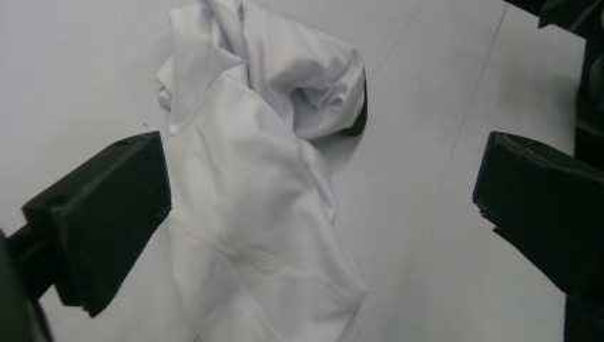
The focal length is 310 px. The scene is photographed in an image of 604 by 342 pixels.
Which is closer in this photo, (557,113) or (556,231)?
(556,231)

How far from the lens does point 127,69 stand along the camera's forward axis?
23.6 cm

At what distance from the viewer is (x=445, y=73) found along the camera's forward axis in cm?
31.1

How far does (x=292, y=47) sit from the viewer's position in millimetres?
175

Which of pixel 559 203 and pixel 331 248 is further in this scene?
pixel 331 248

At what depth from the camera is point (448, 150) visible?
0.865ft

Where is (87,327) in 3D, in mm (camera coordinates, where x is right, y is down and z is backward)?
(-109, 79, -156)

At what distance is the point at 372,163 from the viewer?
240 mm

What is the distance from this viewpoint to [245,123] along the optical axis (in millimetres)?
160

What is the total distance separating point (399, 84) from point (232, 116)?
0.618 ft

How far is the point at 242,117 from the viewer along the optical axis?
0.162 meters

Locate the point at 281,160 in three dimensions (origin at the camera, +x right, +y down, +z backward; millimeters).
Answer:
(-11, -6, -164)

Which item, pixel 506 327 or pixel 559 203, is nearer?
pixel 559 203

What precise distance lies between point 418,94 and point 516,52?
16.8cm

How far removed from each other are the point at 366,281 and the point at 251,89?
5.44 inches

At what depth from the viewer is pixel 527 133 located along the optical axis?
295mm

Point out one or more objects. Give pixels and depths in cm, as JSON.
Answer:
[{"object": "white garment", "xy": [264, 185], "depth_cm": 15.9}]

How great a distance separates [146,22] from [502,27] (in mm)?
395
